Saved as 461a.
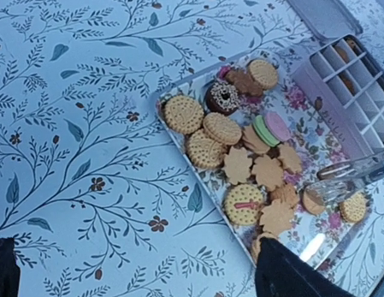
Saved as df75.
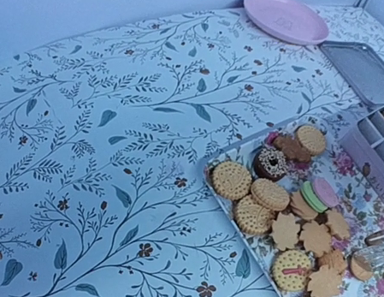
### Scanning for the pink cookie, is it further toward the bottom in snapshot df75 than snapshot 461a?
Yes

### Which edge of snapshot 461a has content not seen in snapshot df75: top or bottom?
Bottom

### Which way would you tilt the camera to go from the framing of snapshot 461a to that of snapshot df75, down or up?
Up

